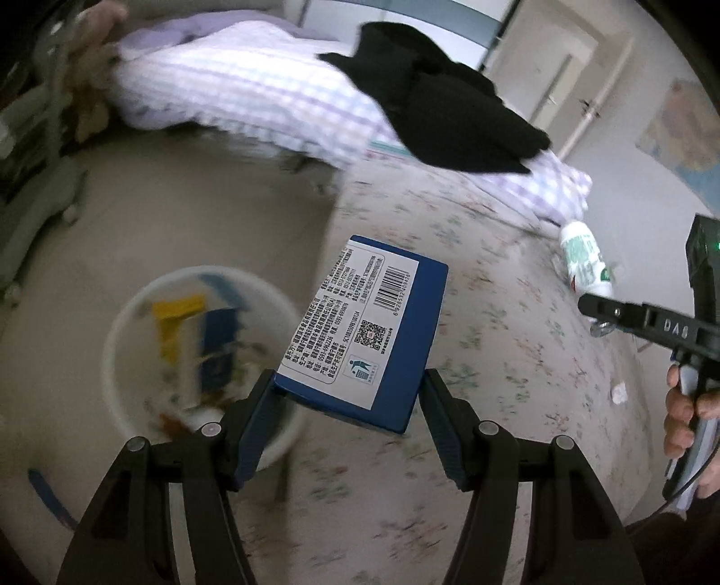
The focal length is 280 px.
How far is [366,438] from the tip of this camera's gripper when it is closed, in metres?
0.087

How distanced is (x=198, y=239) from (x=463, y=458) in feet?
2.354

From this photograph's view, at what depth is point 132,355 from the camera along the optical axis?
0.617ft

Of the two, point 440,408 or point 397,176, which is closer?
point 440,408

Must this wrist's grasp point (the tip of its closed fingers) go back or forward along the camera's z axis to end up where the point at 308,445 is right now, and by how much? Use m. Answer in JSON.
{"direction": "forward", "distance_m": 0.049}

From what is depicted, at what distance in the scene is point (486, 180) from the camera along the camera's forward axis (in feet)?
1.256

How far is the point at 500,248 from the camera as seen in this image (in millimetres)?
373

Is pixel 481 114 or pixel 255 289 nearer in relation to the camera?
pixel 255 289

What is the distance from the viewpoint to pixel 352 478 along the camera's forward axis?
16.8 cm

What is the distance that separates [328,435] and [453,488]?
11.2cm

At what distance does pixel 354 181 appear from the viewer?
0.357 meters

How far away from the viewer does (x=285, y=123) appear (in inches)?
18.54

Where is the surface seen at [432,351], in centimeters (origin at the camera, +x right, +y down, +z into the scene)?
(7.2, 4.3, 24.0)

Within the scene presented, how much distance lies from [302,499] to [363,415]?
12.1 cm

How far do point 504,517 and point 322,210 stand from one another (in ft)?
2.717

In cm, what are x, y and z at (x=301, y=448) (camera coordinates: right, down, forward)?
(-3.7, 10.5, 18.0)

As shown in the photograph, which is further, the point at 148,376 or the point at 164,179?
the point at 164,179

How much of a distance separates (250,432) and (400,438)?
0.148 m

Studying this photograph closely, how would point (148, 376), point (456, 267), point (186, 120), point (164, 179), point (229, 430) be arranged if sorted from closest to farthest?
point (229, 430) → point (148, 376) → point (456, 267) → point (186, 120) → point (164, 179)

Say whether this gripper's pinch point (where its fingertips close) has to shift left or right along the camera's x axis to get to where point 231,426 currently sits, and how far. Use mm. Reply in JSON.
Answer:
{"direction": "left", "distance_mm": 37}

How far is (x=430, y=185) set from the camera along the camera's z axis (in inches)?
14.72

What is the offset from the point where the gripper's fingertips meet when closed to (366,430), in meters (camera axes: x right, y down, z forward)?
(0.011, 0.060, 0.060)

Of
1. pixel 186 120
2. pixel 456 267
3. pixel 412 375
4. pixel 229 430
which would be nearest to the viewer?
pixel 229 430

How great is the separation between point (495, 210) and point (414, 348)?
1.233 feet

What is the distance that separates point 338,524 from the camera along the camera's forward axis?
0.480 feet

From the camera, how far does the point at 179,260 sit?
564mm

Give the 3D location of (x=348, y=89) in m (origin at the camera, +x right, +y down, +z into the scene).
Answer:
(-0.008, -0.410, 0.414)
